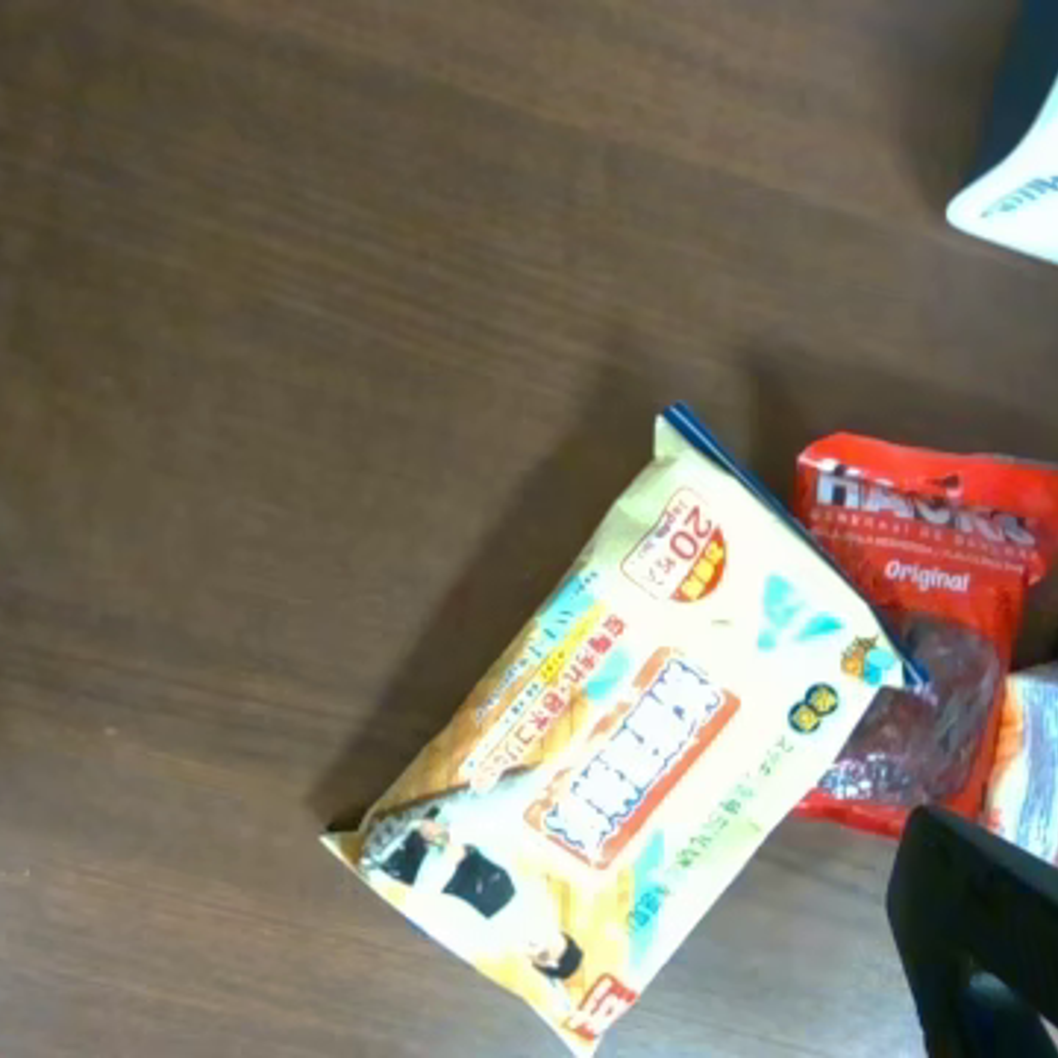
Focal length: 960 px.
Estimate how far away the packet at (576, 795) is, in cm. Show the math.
Actual span: about 19.9 cm
Edge pixels: (448, 948), (799, 530)
Span in pixels = sqrt((799 - 448)^2 + (948 - 530)^2) = 546 px
Distance = focal length * actual span / span in pixels = 960 * 19.9 / 546 = 35.0 cm
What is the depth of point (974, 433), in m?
0.395
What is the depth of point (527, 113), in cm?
37.5
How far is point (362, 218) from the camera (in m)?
0.371
